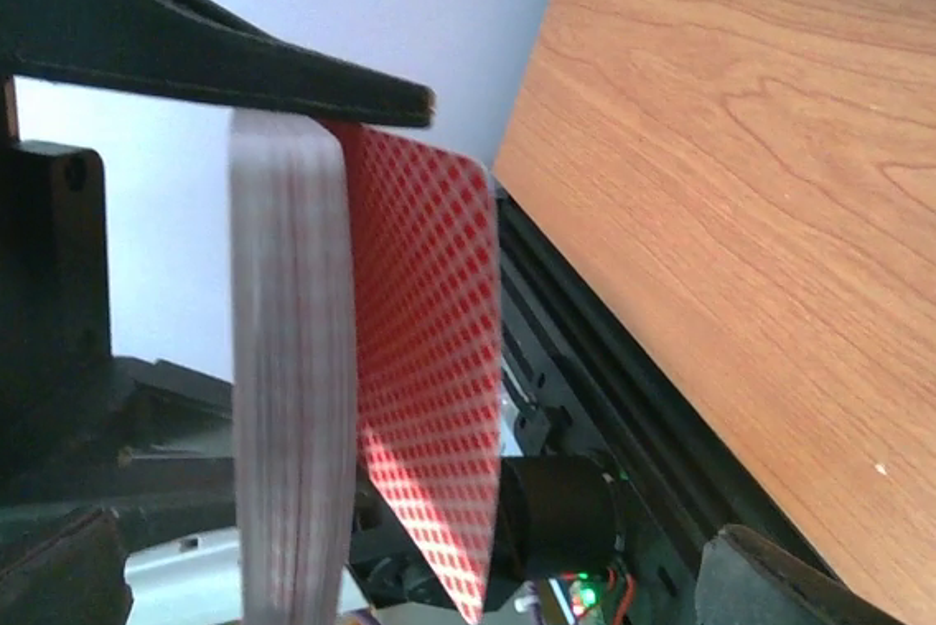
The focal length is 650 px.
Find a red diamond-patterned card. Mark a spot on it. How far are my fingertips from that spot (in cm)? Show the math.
Where the fingertips would meet: at (416, 554), depth ≈ 9.5 cm
Red diamond-patterned card: at (421, 198), depth ≈ 7.6 cm
Ahead = object depth - fingertip depth = 7.6 - 9.5 = -1.9 cm
Right of the fingertips ≈ 0.0 cm
Down from the fingertips ≈ -4.9 cm
Total distance = sqrt(ahead^2 + right^2 + down^2) = sqrt((-1.9)^2 + 0.0^2 + (-4.9)^2) = 5.3 cm
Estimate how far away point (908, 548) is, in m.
0.204
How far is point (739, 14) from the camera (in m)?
0.280
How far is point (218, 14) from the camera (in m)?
0.113
